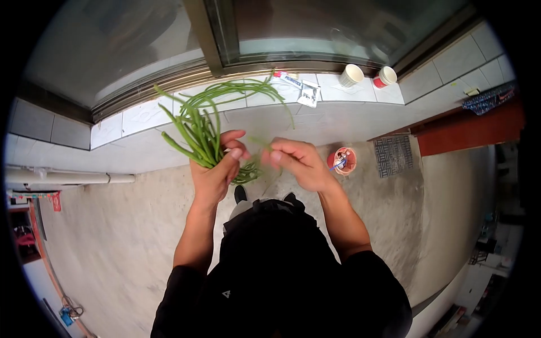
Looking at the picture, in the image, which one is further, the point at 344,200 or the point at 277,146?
the point at 344,200

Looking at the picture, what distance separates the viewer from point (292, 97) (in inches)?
20.67

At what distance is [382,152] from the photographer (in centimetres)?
164.1

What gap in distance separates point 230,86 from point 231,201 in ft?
3.677

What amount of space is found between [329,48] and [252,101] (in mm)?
380

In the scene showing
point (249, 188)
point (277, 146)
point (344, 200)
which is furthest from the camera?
point (249, 188)

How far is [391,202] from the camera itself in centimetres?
163.8

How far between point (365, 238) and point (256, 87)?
530 mm

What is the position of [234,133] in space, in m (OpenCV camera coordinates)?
(-0.052, -0.056, 0.262)

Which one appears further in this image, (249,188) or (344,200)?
(249,188)

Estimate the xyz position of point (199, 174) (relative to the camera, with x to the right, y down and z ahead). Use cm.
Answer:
(-11.0, 0.8, 26.4)

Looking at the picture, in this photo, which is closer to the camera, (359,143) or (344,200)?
(344,200)

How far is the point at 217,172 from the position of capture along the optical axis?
0.255m

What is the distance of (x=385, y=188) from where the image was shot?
5.350 ft

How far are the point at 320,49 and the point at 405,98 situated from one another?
0.453 metres

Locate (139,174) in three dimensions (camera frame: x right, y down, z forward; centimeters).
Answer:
(-139.7, 6.0, 151.2)

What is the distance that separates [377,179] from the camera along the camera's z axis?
1622 millimetres

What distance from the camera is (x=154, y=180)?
1.578m

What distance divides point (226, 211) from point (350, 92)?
4.115ft

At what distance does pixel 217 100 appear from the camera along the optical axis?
515mm

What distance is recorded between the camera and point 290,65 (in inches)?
20.39

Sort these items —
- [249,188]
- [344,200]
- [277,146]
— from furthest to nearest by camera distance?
[249,188] → [344,200] → [277,146]

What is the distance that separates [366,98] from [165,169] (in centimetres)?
189.8
